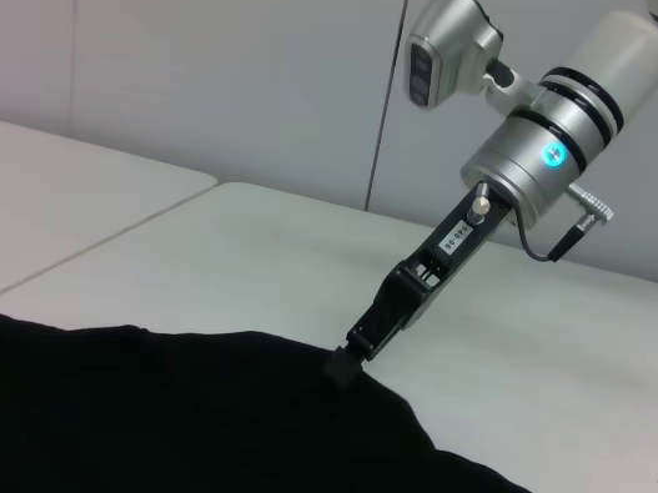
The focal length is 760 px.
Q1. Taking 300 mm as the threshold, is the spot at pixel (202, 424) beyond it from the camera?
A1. yes

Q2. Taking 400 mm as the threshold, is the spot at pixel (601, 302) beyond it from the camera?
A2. yes

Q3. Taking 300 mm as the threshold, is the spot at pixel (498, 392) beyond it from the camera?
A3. yes

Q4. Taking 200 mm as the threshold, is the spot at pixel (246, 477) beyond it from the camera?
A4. yes

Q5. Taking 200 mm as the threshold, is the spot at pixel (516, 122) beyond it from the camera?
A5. yes

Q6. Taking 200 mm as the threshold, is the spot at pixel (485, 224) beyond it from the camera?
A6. yes

